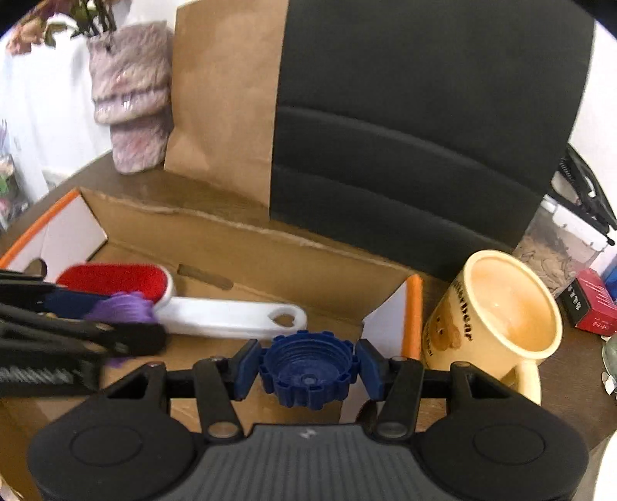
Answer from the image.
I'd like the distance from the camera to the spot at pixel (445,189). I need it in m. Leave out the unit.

0.218

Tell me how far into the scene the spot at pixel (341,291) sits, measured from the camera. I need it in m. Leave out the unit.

0.208

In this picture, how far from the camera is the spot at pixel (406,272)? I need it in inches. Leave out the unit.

7.1

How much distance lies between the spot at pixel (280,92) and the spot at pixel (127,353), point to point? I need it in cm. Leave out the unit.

23.7

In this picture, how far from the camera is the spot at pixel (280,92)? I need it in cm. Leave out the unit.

22.0

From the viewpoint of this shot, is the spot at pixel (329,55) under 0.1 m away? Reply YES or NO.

NO

